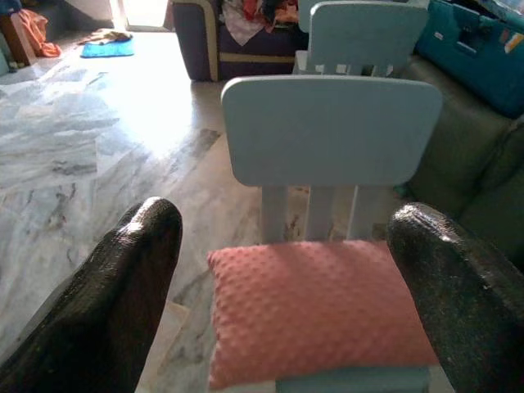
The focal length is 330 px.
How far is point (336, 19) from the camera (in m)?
0.974
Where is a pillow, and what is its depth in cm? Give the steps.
Pixel: (304, 307)
Endpoints: (308, 242), (323, 369)
Size in the image = √((323 − 308)² + (369 − 242)²) = 128 px
Actual size ≈ 21.7 cm
Depth = focal length × actual size ÷ size in the image = 330 × 21.7 ÷ 128 = 55.9 cm
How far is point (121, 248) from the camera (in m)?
0.073
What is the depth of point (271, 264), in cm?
58.0
